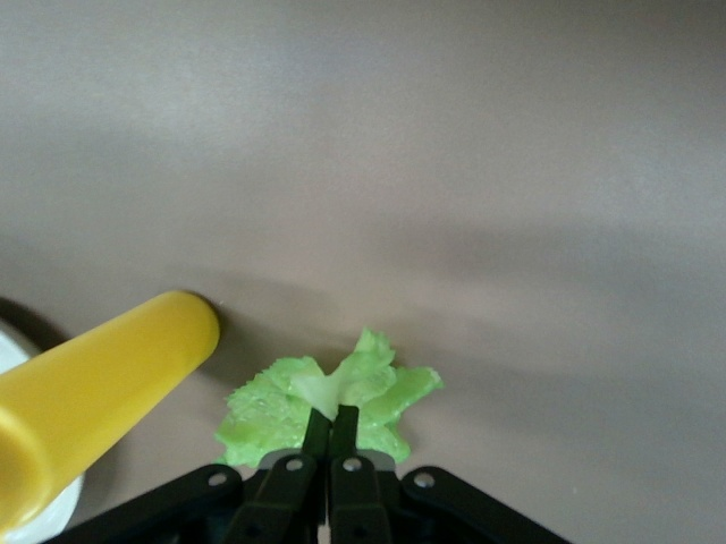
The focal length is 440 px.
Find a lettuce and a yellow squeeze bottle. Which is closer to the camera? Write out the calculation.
Lettuce: pixel (266, 419), depth ~ 17.6 cm
Yellow squeeze bottle: pixel (76, 397), depth ~ 15.5 cm
Comparison: 15.5 < 17.6
Answer: yellow squeeze bottle
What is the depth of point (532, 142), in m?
0.220
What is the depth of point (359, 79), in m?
0.221
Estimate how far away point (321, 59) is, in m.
0.220
